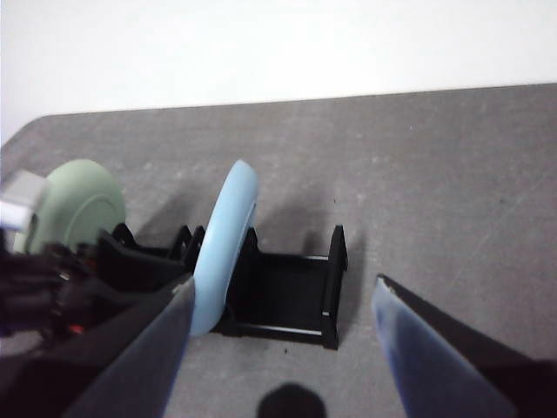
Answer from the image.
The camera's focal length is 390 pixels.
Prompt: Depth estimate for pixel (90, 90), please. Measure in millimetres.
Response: Looks like 898 millimetres.

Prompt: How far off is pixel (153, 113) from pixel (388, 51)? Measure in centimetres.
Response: Just about 51.5 centimetres.

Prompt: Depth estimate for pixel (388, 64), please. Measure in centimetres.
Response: It's roughly 72.9 centimetres from the lens.

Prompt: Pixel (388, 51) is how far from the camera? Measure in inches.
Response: Around 28.1 inches.

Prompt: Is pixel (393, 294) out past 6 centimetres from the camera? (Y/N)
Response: Y

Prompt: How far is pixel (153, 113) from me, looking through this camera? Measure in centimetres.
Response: Roughly 88.2 centimetres.

